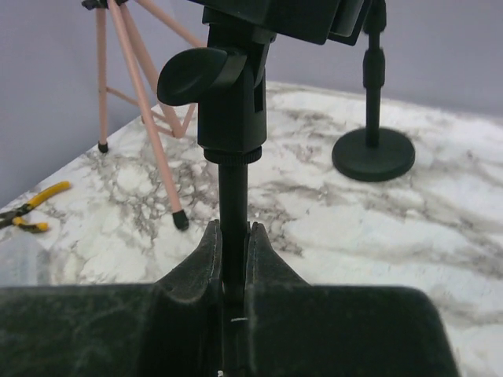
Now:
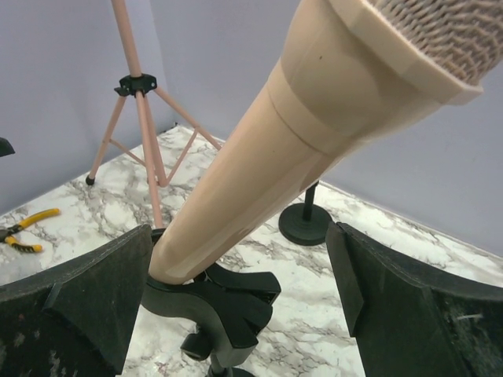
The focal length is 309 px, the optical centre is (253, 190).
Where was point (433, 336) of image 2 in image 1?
on the gripper
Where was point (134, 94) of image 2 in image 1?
[107, 5]
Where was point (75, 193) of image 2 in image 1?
[88, 164]
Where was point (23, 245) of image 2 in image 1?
[28, 225]
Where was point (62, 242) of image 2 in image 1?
[70, 217]
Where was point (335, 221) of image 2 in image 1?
[417, 143]
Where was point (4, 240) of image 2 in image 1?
[11, 222]
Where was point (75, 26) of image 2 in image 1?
out of view
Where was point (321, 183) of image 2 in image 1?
[386, 102]
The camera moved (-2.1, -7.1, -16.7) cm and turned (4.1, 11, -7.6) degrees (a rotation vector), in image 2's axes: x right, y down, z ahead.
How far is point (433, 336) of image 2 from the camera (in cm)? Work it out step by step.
Match in image 1: it moves with the camera, so can't triangulate
Estimated depth ≈ 6.6 cm
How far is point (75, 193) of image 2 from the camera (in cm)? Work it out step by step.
Match in image 1: (88, 164)
Lens distortion: small
Without the rotation = (88, 164) rotated by (-4.1, -11, 7.6) degrees = (8, 156)
Shift in x = 8 - 75 = -67 px
Pixels from centre = 8 - 253 = -245 px
Depth = (focal length · move right - pixels from centre · move ahead) / shift = (309 · (-2.1) - (-245) · (-16.7)) / (-67) = (-648.9 - 4091.5) / (-67) = -4740.4 / (-67) = 70.8 cm
